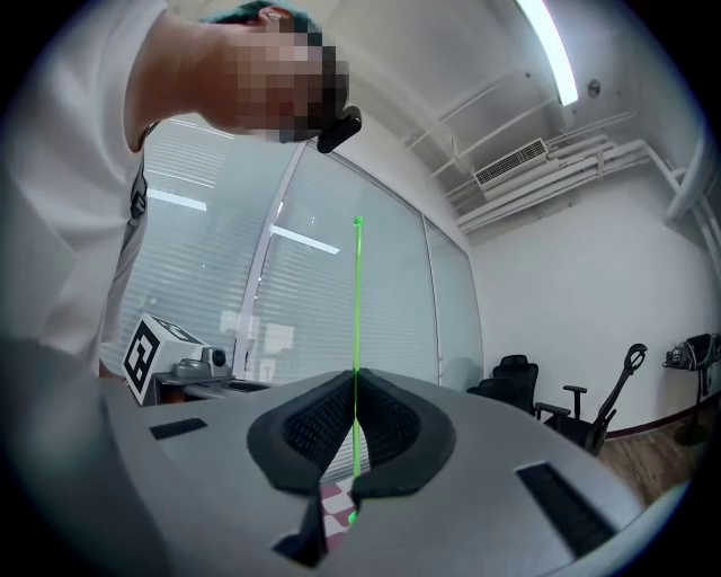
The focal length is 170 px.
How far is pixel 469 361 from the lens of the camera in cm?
135.1

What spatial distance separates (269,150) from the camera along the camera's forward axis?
2.253 ft

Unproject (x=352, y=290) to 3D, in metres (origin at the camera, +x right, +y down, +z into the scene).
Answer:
(-0.035, 0.022, 0.765)

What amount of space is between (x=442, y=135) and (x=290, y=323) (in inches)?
99.52

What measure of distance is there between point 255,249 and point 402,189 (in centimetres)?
132.6

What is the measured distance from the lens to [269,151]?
68.6 cm

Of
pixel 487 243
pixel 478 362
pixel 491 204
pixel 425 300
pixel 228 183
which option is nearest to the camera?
pixel 228 183

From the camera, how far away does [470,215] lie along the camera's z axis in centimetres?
194.4

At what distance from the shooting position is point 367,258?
0.881 metres

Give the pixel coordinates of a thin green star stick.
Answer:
(357,317)

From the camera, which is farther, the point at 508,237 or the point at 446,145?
the point at 508,237

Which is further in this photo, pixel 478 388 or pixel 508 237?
pixel 508 237

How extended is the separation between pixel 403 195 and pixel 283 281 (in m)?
1.248

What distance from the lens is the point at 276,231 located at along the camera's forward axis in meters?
0.620

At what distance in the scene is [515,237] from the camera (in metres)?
1.834

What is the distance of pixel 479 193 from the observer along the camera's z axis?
2004 millimetres

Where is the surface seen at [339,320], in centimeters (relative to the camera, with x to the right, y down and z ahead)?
(-8.2, 14.5, 68.7)

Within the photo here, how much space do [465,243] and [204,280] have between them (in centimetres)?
268.4
